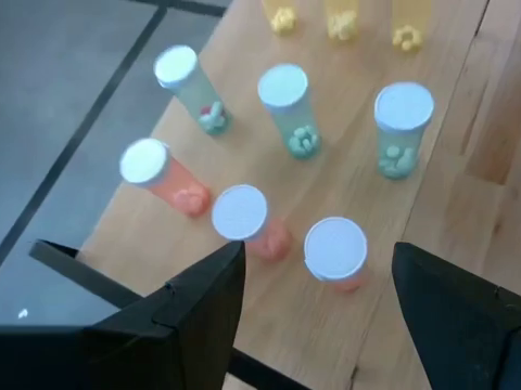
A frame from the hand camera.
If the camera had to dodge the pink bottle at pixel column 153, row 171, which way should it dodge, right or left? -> right
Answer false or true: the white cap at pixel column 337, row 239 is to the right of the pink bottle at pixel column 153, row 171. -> true
